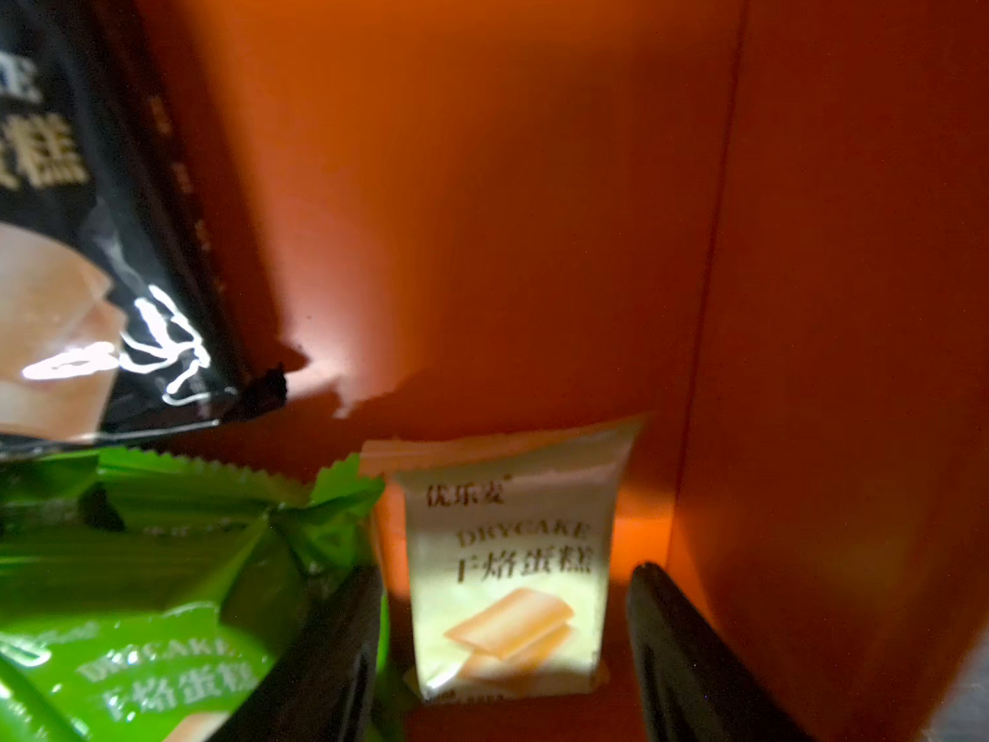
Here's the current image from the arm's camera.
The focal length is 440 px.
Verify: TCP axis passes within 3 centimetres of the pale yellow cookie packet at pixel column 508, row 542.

yes

